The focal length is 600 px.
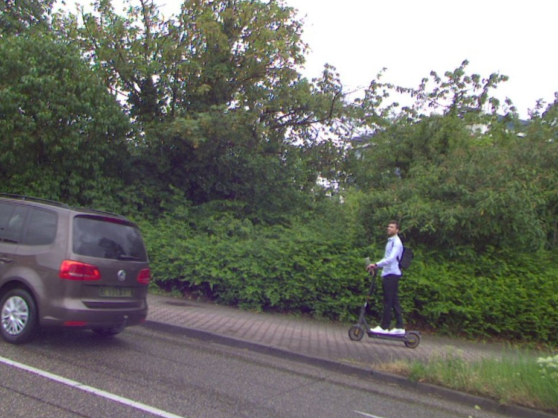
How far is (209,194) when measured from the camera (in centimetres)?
1655

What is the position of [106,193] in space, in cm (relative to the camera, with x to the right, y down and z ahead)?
(-413, -34, 1396)

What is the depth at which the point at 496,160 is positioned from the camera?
13.9 meters

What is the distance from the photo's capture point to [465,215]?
1244cm

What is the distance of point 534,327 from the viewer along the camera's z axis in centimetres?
1257

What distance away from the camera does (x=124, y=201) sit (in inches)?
574

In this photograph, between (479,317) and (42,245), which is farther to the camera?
(479,317)

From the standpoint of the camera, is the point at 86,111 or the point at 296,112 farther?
the point at 296,112

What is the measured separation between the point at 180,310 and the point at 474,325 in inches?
240

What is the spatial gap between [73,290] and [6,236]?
159cm

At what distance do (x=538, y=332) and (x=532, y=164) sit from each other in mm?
3702

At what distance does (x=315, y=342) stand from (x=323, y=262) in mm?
3483

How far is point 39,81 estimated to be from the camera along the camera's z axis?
1172 centimetres

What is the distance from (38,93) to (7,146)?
1432mm

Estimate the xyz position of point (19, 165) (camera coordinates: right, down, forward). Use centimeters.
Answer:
(-600, -97, 1331)

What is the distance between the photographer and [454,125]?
49.9ft

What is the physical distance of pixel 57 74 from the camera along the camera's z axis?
39.5 feet

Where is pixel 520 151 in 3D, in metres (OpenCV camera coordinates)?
(5.62, -1.27, 14.58)

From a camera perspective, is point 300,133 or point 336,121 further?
point 300,133

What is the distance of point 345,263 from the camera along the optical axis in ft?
39.8

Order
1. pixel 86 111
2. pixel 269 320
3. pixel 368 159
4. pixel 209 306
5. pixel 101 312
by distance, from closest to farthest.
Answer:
pixel 101 312 < pixel 269 320 < pixel 209 306 < pixel 86 111 < pixel 368 159

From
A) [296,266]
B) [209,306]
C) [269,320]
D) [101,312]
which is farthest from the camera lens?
[296,266]

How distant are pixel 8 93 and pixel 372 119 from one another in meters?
10.4
